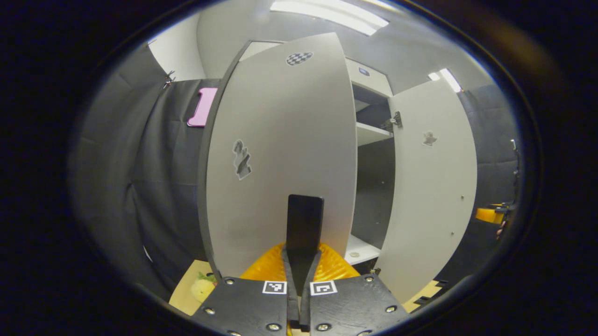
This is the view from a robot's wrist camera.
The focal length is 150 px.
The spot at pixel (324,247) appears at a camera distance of 11.9 cm.
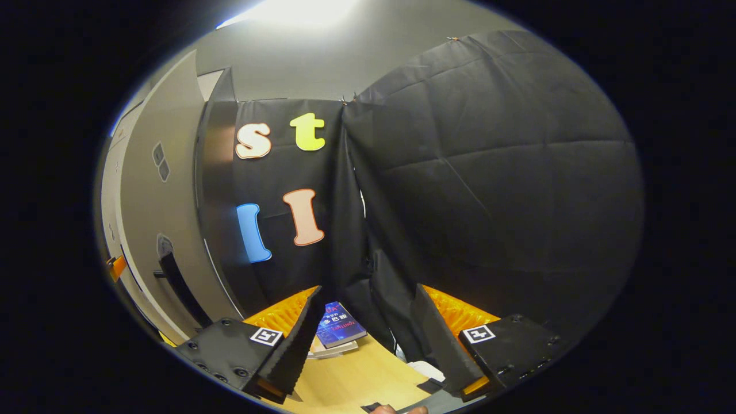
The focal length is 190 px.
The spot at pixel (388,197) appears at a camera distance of 78.0 cm.
